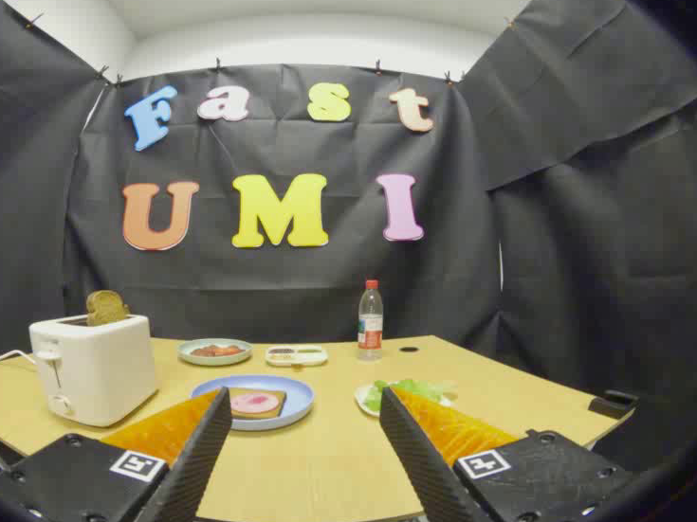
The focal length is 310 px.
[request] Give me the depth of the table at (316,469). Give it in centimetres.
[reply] Roughly 25.9 cm
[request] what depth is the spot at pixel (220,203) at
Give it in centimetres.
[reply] Roughly 106.0 cm
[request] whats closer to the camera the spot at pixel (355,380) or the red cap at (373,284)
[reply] The spot at pixel (355,380)
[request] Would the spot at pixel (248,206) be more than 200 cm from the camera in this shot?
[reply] No
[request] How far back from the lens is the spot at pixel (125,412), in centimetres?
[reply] Roughly 29.2 cm
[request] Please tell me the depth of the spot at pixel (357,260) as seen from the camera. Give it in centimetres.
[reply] Roughly 111.7 cm
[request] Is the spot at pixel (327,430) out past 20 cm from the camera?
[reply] Yes
